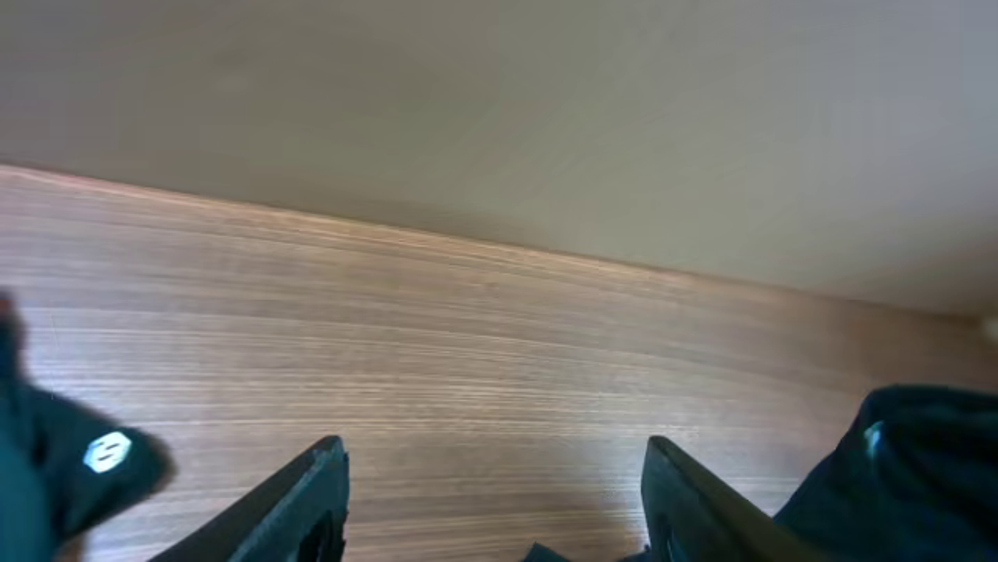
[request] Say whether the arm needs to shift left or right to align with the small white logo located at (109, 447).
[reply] Left
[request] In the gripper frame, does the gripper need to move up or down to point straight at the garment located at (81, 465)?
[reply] Down
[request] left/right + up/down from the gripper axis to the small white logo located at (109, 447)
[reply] Left: 0.209 m, then down: 0.126 m
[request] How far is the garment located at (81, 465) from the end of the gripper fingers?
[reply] 0.280 m
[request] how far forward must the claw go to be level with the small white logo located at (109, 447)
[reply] 0.131 m
